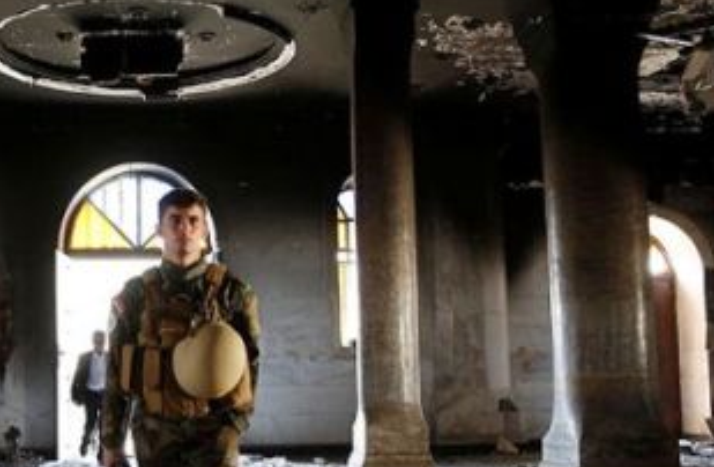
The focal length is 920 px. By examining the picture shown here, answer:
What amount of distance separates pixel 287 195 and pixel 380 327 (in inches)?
210

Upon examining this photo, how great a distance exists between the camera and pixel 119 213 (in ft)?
46.3

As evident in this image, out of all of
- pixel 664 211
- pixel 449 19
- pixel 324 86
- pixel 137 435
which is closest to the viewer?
pixel 137 435

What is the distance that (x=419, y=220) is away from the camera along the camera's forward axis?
1487cm

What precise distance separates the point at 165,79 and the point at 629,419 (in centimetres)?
700

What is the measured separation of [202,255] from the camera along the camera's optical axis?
361 centimetres

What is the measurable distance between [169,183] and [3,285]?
3.08m

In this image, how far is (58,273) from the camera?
524 inches

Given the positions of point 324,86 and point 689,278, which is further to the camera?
point 689,278

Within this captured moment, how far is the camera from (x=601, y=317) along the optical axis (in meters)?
10.2

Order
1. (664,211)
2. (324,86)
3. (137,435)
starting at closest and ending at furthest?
(137,435) < (324,86) < (664,211)

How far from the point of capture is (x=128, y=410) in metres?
3.44

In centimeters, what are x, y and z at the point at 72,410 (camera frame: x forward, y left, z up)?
(1341, 432, -269)

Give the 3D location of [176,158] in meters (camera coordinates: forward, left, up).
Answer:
(14.15, 2.81, 1.18)

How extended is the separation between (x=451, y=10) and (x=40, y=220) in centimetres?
667

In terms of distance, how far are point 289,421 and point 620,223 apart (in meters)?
5.87

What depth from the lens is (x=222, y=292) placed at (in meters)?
3.52

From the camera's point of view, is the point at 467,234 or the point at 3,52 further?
the point at 467,234

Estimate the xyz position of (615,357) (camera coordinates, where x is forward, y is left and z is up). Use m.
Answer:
(10.10, -2.62, -1.30)

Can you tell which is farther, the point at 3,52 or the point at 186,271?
the point at 3,52

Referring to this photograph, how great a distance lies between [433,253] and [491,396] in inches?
93.4

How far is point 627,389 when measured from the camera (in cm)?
1010

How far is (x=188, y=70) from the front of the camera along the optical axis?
13.2 metres
